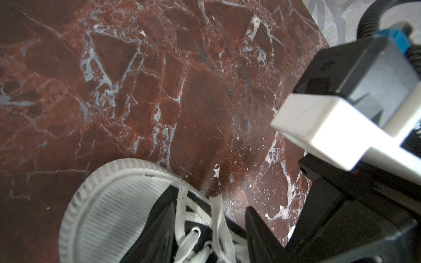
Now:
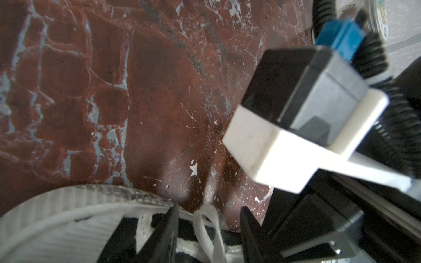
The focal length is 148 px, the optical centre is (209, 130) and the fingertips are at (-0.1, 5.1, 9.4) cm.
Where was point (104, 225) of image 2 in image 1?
[160, 184]
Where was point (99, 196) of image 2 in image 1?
[157, 166]
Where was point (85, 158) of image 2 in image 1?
[147, 144]
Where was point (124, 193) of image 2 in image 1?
[169, 171]
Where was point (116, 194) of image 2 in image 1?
[166, 170]
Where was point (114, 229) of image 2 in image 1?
[165, 188]
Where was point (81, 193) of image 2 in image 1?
[146, 162]
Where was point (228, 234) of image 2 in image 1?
[235, 225]
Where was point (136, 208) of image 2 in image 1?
[178, 182]
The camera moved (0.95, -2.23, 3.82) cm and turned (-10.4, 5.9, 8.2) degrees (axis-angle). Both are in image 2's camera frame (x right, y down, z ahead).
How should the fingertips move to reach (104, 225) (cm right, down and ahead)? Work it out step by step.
Match in image 1: (160, 184)
Lens distortion: small
With the camera's turn undone = (160, 184) rotated by (10.4, -5.9, -8.2) degrees = (152, 164)
Shift in y = 164 - 225 = -61 px
Pixels from centre = 164 - 130 = 34 px
Depth = (focal length × move down - pixels from centre × move ahead) / shift = (148 × (-2.23) - 34 × 3.82) / (-61) = (-330.04 - 129.88) / (-61) = -459.92 / (-61) = 7.5 cm
Right of the camera ≈ -5.4 cm
Down from the camera ≈ 4.5 cm
Offset = (right, down, depth) - fingertips = (-5.4, 4.5, 7.5) - (-0.1, 5.1, 9.4) = (-5.3, -0.6, -1.9) cm
Would the fingertips close on that exact spot? no
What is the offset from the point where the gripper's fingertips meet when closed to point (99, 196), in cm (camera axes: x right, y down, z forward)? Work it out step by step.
Match in image 1: (157, 166)
Lens distortion: small
With the camera's turn undone = (157, 166) rotated by (10.4, -5.9, -8.2) degrees = (145, 148)
Shift in y = 148 - 196 = -48 px
Pixels from centre = 148 - 130 = 18 px
Depth = (focal length × move down - pixels from centre × move ahead) / shift = (148 × (-2.23) - 18 × 3.82) / (-48) = (-330.04 - 68.76) / (-48) = -398.8 / (-48) = 8.3 cm
Right of the camera ≈ -6.2 cm
Down from the camera ≈ 3.4 cm
Offset = (right, down, depth) - fingertips = (-6.2, 3.4, 8.3) - (-0.1, 5.1, 9.4) = (-6.1, -1.7, -1.1) cm
Would the fingertips close on that exact spot? no
